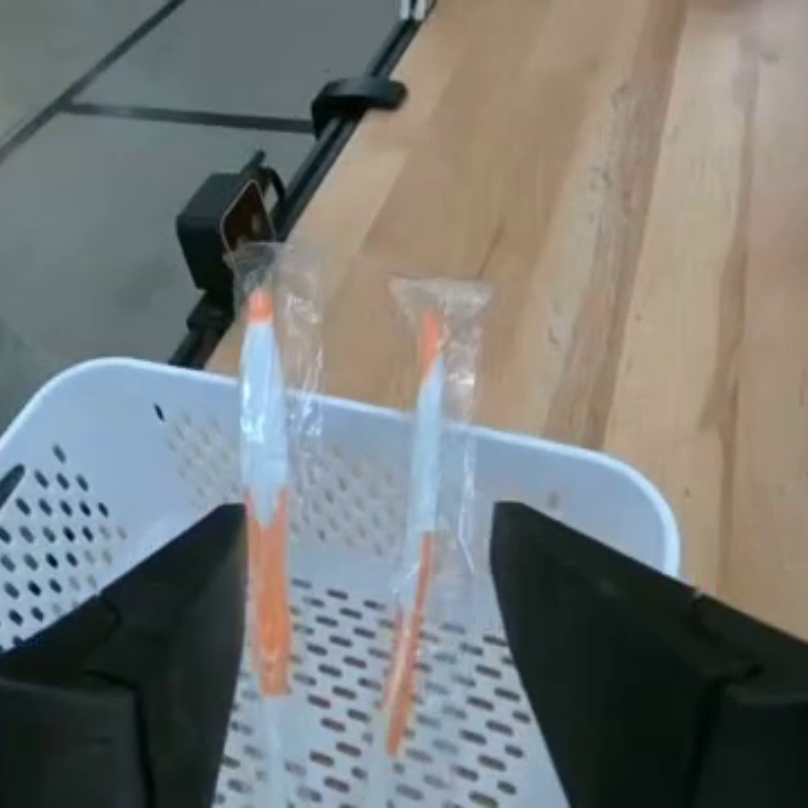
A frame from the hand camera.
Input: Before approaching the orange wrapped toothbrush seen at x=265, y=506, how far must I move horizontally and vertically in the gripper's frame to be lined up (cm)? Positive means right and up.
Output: (-2, -4)
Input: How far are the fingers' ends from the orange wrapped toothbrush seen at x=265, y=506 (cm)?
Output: 10
